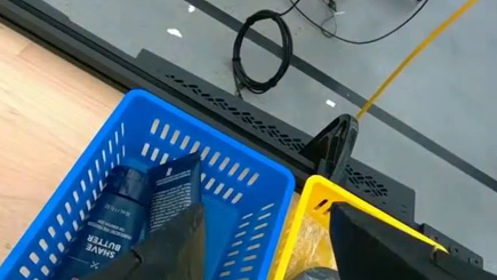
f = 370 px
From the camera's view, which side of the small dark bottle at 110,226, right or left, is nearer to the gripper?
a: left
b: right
b: right
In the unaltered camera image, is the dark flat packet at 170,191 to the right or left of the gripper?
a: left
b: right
a: left
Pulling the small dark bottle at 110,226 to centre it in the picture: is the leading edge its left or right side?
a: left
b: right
b: right
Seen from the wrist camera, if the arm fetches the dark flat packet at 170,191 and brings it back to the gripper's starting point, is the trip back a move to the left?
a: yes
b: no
b: no
